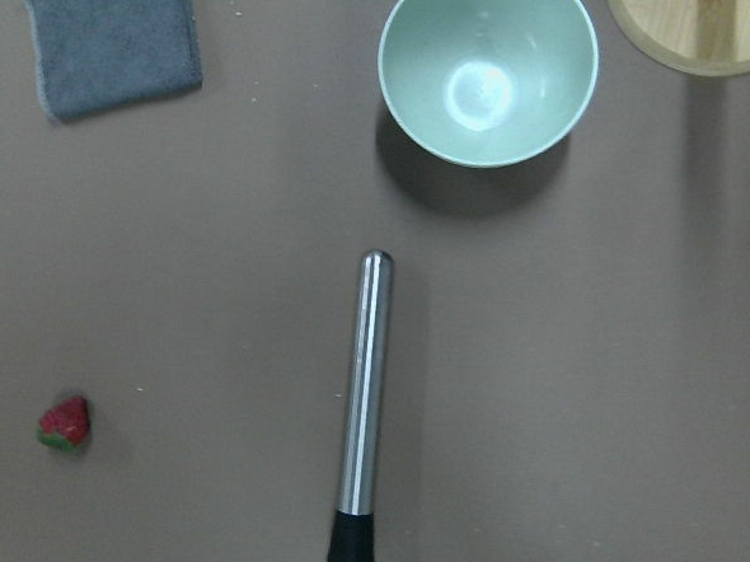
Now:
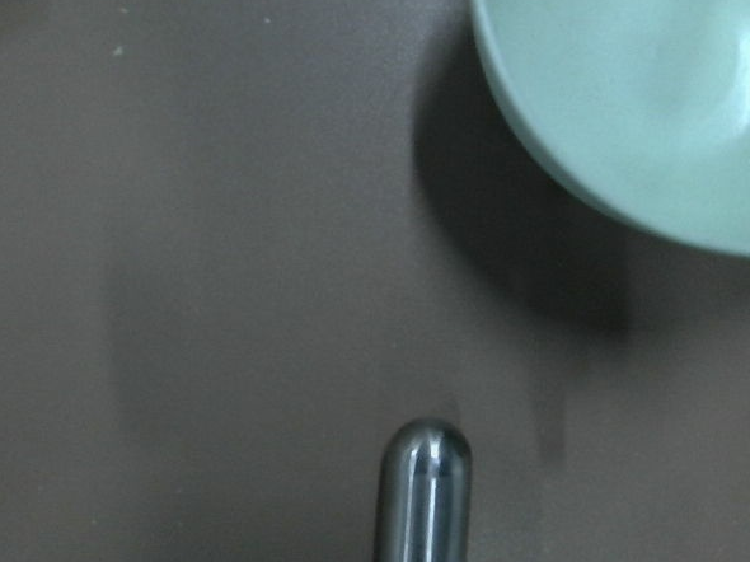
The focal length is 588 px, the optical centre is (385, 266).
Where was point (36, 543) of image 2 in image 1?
[214, 303]
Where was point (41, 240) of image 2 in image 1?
[221, 178]
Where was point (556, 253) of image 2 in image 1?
[438, 182]
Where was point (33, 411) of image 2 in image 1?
[215, 248]
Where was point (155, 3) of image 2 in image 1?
[270, 79]
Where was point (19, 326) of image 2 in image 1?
[211, 213]
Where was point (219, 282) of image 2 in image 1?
[293, 195]
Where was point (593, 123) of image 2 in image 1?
[450, 124]
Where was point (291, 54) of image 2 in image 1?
[325, 99]
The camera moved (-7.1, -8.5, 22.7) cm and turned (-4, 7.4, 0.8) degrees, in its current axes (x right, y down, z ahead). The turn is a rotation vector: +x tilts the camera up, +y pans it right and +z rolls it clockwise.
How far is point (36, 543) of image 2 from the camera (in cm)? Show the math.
In image 1: (214, 303)
Lens distortion: small
With the camera's turn undone = (214, 303) rotated by (4, -7.4, -0.8) degrees = (129, 266)
Disparity in y = 266 - 543 = -277 px
Pixels from centre = 266 - 266 = 0 px
Depth = (focal length · move down - pixels from centre · move ahead) / disparity = (588 · (-8.5) - 0 · 22.7) / (-277) = (-4998 - 0) / (-277) = -4998 / (-277) = 18.0 cm
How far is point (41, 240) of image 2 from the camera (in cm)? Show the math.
In image 1: (221, 178)
Lens distortion: small
With the camera's turn undone = (221, 178) rotated by (4, -7.4, -0.8) degrees = (131, 133)
Disparity in y = 133 - 240 = -107 px
Pixels from centre = 133 - 266 = -133 px
Depth = (focal length · move down - pixels from centre · move ahead) / disparity = (588 · (-8.5) - (-133) · 22.7) / (-107) = (-4998 - (-3019.1)) / (-107) = -1978.9 / (-107) = 18.5 cm
